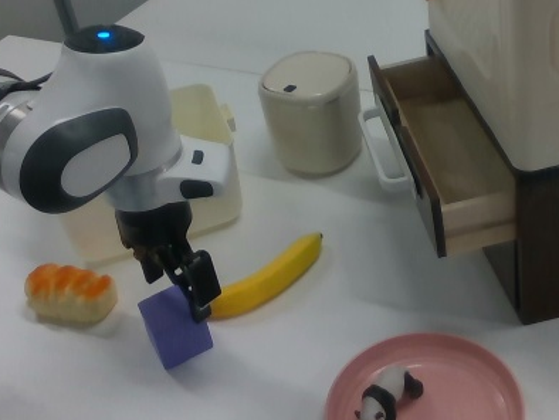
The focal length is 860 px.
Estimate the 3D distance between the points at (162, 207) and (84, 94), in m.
0.170
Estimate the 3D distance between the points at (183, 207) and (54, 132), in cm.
19.8
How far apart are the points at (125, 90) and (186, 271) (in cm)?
21.6
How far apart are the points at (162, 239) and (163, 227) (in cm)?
1.5
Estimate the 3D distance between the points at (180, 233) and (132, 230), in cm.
4.9
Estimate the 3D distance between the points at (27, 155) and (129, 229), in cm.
18.4
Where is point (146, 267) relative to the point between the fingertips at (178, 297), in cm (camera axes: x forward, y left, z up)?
0.7, 3.7, 3.3
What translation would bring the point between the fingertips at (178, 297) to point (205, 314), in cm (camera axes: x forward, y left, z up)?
-4.1, -3.7, -1.1
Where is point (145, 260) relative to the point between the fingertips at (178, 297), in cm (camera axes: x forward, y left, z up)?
0.2, 3.8, 4.2
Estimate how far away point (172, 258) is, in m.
0.901
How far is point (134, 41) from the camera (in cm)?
76.9
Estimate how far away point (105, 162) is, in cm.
75.2
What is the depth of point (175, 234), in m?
0.886
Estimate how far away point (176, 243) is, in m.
0.893
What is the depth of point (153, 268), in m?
0.999
